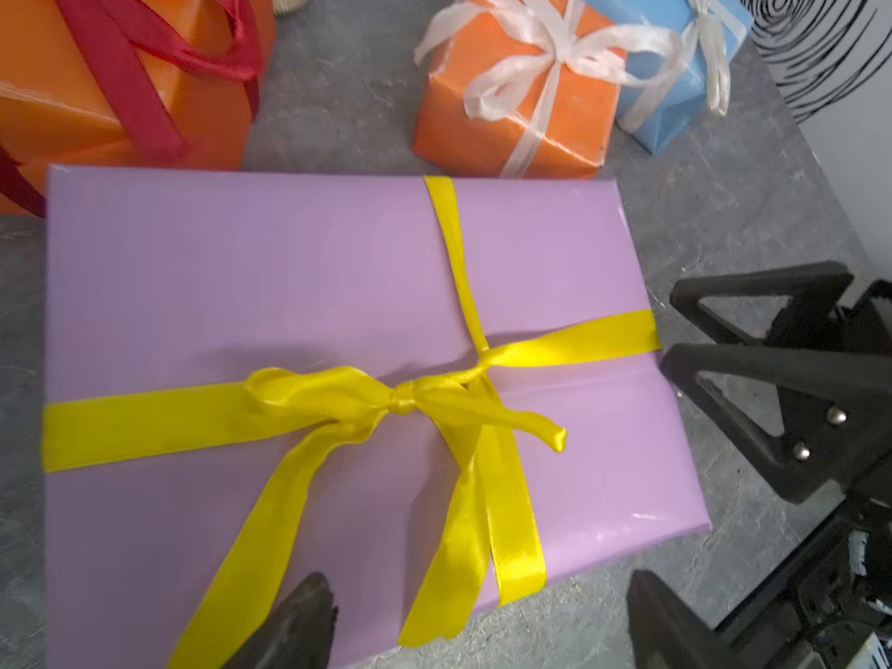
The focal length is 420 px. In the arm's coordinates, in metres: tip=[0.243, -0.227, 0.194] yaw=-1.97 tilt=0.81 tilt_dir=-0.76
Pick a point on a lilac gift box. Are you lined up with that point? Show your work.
Lilac gift box: pixel (217, 275)
Going straight down, the gripper lands at: (421, 547)
Gap right in the image ≈ -0.076 m
Gap up in the image ≈ 0.086 m
Image right, in the arm's axes = (cos(yaw), sin(yaw)) = (cos(-1.97), sin(-1.97)) = (-0.389, -0.921)
Image up, in the arm's axes = (-sin(yaw), cos(yaw)) = (0.921, -0.389)
Move = gap right × image right + gap up × image up = -0.076 × (-0.389, -0.921) + 0.086 × (0.921, -0.389) = (0.109, 0.037) m
Target = tip + move = (0.243, -0.227) + (0.109, 0.037) = (0.352, -0.190) m
Length of the move = √(0.109² + 0.037²) = 0.115 m
Lined up (within 0.02 m)? 0.115 ≥ 0.02, so no
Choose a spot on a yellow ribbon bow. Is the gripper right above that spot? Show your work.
Yellow ribbon bow: pixel (109, 429)
Going straight down, the gripper lands at: (421, 547)
Gap right in the image ≈ -0.098 m
Gap up in the image ≈ 0.036 m
Image right, in the arm's axes = (cos(yaw), sin(yaw)) = (cos(-1.97), sin(-1.97)) = (-0.389, -0.921)
Image up, in the arm's axes = (-sin(yaw), cos(yaw)) = (0.921, -0.389)
Move = gap right × image right + gap up × image up = -0.098 × (-0.389, -0.921) + 0.036 × (0.921, -0.389) = (0.071, 0.076) m
Target = tip + move = (0.243, -0.227) + (0.071, 0.076) = (0.314, -0.151) m
Length of the move = √(0.071² + 0.076²) = 0.104 m
Lined up (within 0.02 m)? 0.104 ≥ 0.02, so no
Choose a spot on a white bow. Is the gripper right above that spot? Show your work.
White bow: pixel (534, 23)
Going straight down, the gripper lands at: (421, 547)
Gap right in the image ≈ 0.078 m
Gap up in the image ≈ 0.307 m
Image right, in the arm's axes = (cos(yaw), sin(yaw)) = (cos(-1.97), sin(-1.97)) = (-0.389, -0.921)
Image up, in the arm's axes = (-sin(yaw), cos(yaw)) = (0.921, -0.389)
Move = gap right × image right + gap up × image up = 0.078 × (-0.389, -0.921) + 0.307 × (0.921, -0.389) = (0.252, -0.191) m
Target = tip + move = (0.243, -0.227) + (0.252, -0.191) = (0.495, -0.418) m
Length of the move = √(0.252² + (-0.191)²) = 0.316 m
Lined up (within 0.02 m)? 0.316 ≥ 0.02, so no
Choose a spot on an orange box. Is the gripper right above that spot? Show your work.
Orange box: pixel (14, 67)
Going straight down, the gripper lands at: (421, 547)
Gap right in the image ≈ -0.161 m
Gap up in the image ≈ 0.165 m
Image right, in the arm's axes = (cos(yaw), sin(yaw)) = (cos(-1.97), sin(-1.97)) = (-0.389, -0.921)
Image up, in the arm's axes = (-sin(yaw), cos(yaw)) = (0.921, -0.389)
Move = gap right × image right + gap up × image up = -0.161 × (-0.389, -0.921) + 0.165 × (0.921, -0.389) = (0.215, 0.084) m
Target = tip + move = (0.243, -0.227) + (0.215, 0.084) = (0.458, -0.143) m
Length of the move = √(0.215² + 0.084²) = 0.231 m
Lined up (within 0.02 m)? 0.231 ≥ 0.02, so no
